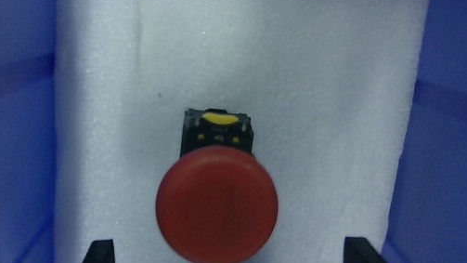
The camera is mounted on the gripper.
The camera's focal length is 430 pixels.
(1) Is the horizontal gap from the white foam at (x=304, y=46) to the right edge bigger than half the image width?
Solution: No.
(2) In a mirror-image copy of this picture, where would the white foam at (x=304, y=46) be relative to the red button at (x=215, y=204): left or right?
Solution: Left.
